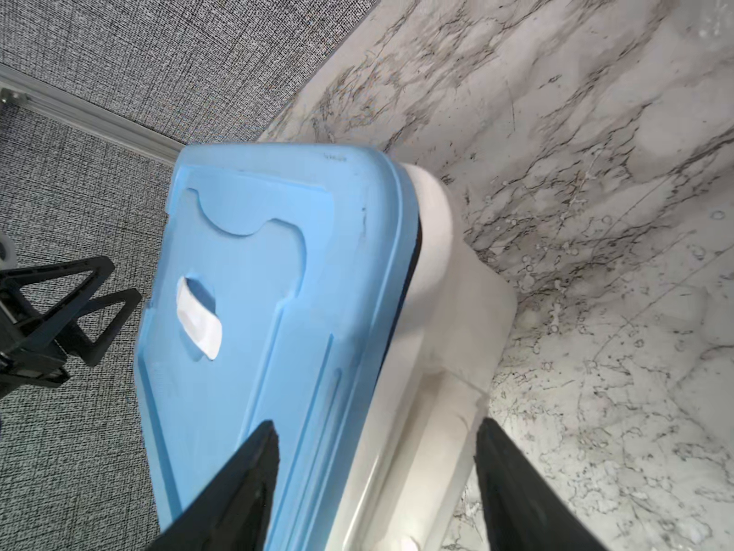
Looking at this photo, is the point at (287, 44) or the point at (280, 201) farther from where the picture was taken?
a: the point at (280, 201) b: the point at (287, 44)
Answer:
b
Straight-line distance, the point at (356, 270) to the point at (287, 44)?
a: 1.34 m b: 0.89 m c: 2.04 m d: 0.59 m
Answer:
d
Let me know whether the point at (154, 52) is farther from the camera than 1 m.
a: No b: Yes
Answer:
a
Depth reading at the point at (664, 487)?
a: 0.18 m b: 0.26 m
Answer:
a
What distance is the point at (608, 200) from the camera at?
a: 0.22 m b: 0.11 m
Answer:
a
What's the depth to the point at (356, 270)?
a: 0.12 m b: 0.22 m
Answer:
a
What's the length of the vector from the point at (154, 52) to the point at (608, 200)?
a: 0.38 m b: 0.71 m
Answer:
b
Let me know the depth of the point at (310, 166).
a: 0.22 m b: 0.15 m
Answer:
b
